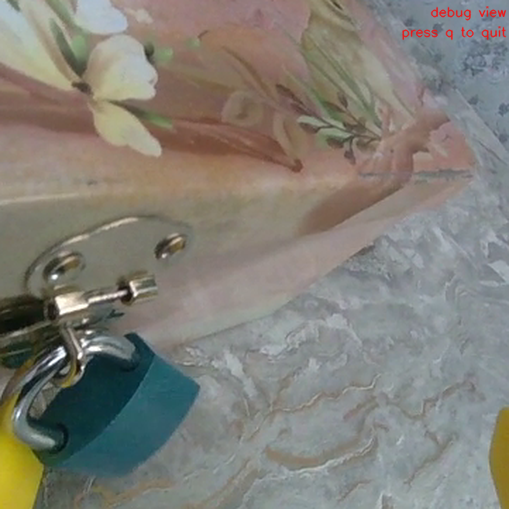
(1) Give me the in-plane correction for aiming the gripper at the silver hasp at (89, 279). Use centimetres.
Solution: 2.4 cm left; 3.4 cm up
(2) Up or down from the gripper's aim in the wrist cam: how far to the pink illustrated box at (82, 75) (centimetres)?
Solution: 6.0 cm up
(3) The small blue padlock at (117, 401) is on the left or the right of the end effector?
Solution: left
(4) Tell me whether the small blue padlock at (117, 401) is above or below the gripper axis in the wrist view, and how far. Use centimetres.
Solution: 0.9 cm up
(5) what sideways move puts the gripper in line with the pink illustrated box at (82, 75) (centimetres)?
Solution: 2.3 cm left
